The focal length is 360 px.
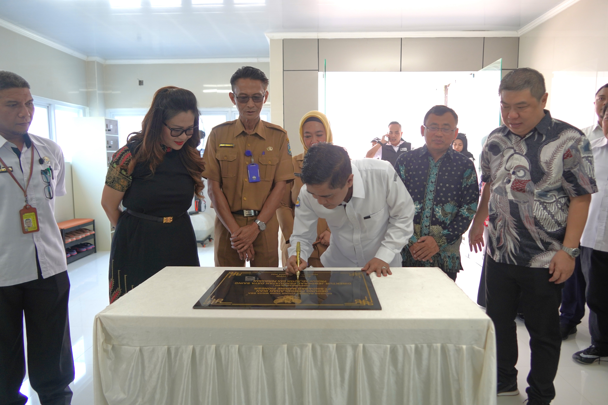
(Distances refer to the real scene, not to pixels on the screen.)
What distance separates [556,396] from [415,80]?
4403 millimetres

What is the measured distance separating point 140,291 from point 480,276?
10.4 feet

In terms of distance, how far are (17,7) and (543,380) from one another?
19.3 ft

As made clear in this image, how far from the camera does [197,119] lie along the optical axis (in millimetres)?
1851

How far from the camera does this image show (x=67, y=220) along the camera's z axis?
5.55m

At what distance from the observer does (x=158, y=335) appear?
1133 millimetres

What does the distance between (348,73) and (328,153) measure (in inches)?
158

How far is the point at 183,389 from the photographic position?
1.12 m

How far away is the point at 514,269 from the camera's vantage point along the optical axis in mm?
1729

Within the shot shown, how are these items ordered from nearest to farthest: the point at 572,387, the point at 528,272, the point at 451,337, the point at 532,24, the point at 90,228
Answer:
1. the point at 451,337
2. the point at 528,272
3. the point at 572,387
4. the point at 532,24
5. the point at 90,228

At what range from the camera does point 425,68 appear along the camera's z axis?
498 centimetres

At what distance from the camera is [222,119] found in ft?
22.3

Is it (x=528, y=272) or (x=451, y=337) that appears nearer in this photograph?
(x=451, y=337)

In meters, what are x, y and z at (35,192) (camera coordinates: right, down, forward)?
(-1.34, -0.05, 1.78)

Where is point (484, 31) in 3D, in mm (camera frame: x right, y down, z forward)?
(2459, -2335, 4859)

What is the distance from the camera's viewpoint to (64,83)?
5723 mm

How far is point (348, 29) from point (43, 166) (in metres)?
4.14

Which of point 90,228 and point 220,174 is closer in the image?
point 220,174

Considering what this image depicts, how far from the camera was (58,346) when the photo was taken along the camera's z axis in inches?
71.2

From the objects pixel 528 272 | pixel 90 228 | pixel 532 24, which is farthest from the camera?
pixel 90 228

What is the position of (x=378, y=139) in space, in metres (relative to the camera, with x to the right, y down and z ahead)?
(1.06, -0.90, 5.04)

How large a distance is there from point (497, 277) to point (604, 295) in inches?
45.8

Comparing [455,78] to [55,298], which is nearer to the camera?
[55,298]
